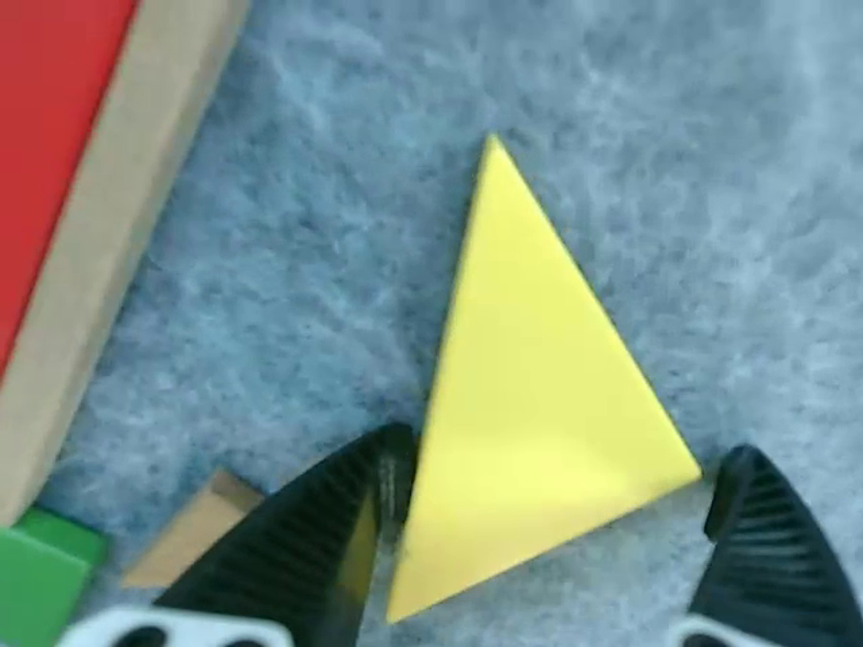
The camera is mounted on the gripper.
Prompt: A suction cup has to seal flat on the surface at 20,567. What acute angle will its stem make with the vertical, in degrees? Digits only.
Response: 1

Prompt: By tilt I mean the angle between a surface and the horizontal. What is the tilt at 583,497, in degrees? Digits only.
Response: 8

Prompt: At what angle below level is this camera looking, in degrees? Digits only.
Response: 64

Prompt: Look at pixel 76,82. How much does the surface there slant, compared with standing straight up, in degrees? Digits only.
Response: 89

